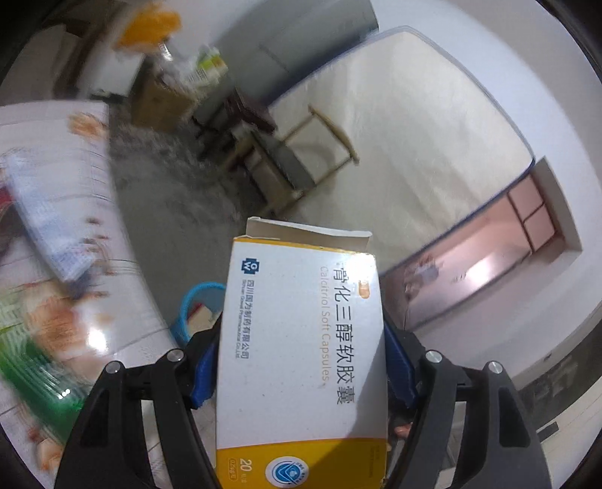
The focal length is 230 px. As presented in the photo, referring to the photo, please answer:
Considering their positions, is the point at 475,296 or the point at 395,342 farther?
the point at 475,296

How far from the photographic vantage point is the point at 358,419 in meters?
0.071

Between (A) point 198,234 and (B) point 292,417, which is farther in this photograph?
(A) point 198,234

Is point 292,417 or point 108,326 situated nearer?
point 292,417

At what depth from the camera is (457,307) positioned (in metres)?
2.244

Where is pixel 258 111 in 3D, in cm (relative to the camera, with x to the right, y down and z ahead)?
(-25.1, -83.3, 116.7)

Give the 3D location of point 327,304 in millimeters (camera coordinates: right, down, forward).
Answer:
(11, 22, 97)

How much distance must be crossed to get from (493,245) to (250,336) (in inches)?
140.53

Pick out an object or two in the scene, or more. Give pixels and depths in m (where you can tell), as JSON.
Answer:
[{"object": "cardboard box", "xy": [158, 102], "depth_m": 0.867}, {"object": "blue trash basket", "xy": [196, 301]}, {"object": "flowered table", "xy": [78, 305]}]

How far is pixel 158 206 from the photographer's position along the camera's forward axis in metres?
0.837

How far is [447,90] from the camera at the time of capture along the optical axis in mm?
1032

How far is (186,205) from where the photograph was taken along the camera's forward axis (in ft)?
3.209

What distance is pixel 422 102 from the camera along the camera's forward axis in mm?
1123

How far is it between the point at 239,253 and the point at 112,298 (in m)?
0.194

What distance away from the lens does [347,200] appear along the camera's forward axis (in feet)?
4.492

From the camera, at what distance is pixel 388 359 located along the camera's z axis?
0.280 ft

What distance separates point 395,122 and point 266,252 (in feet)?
4.947

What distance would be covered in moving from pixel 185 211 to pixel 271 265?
101.8cm
